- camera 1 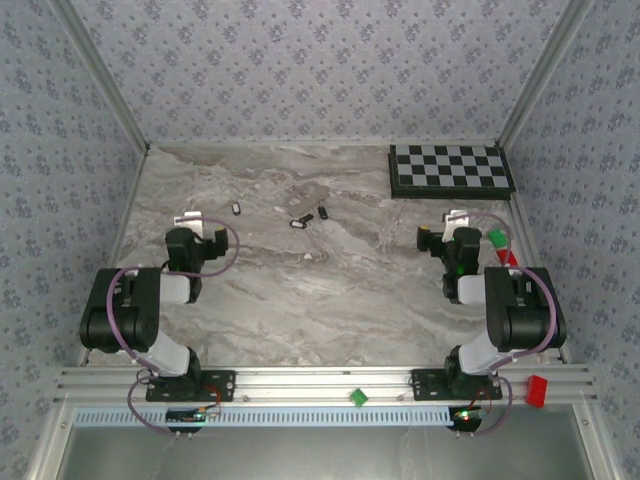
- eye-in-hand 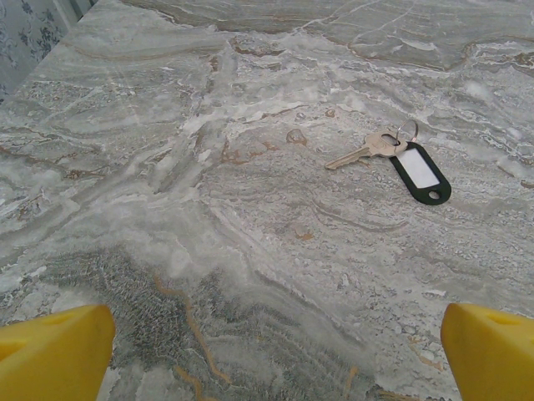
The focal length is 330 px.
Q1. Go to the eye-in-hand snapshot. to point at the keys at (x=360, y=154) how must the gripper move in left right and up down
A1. 5 cm right, 1 cm up

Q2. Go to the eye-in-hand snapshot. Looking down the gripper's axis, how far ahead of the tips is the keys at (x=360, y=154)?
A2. 13 cm

